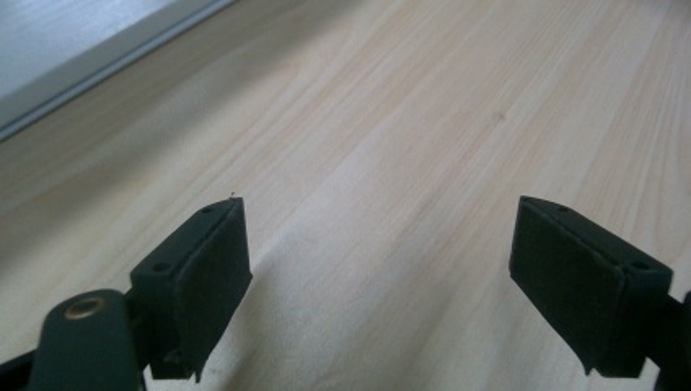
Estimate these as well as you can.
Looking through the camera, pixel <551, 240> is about 8.1 cm away.
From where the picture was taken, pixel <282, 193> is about 13.1 cm away.
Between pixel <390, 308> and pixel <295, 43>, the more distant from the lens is pixel <295, 43>.
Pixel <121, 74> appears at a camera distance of 15.1 cm.
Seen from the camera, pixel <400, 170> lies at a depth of 14.1 cm.
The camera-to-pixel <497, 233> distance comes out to 13.1 cm.
